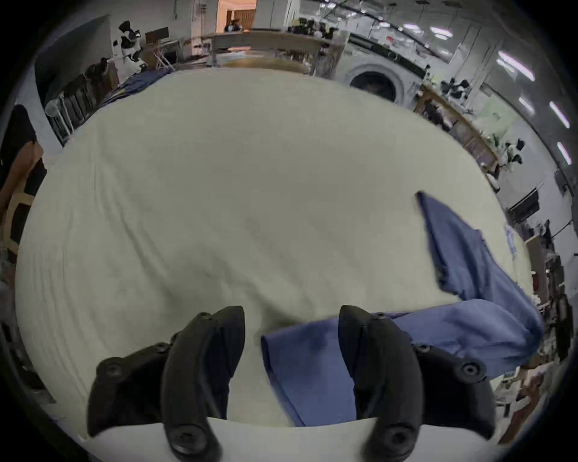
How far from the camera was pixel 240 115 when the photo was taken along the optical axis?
0.811 feet

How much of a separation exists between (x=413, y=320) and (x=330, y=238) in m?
0.125

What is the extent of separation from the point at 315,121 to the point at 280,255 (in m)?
0.261

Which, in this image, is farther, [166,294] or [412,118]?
[412,118]

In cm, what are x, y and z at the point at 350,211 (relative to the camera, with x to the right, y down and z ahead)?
(7.0, -2.3, 18.7)

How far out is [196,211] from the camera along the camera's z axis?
6.14 inches

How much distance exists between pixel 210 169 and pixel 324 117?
0.245 meters

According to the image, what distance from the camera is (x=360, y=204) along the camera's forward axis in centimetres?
19.5

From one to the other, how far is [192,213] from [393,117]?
1.977 feet

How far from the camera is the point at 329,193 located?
0.193m

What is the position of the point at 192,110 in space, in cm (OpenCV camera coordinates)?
(-18.7, -23.5, 24.3)

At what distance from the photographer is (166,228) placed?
0.467 ft

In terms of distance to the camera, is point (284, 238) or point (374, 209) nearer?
point (284, 238)

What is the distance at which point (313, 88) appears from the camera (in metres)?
0.378

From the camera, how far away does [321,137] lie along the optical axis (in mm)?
246

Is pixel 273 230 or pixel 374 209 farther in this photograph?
pixel 374 209

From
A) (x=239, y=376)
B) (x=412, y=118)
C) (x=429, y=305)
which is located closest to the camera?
(x=239, y=376)

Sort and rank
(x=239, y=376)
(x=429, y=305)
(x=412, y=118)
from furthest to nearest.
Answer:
(x=412, y=118) → (x=429, y=305) → (x=239, y=376)

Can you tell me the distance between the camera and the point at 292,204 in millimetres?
178

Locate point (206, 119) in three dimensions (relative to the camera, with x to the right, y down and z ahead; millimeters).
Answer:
(-141, -192, 231)

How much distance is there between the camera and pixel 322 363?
107 millimetres

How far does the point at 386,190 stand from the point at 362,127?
186 mm

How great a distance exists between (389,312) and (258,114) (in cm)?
34.6
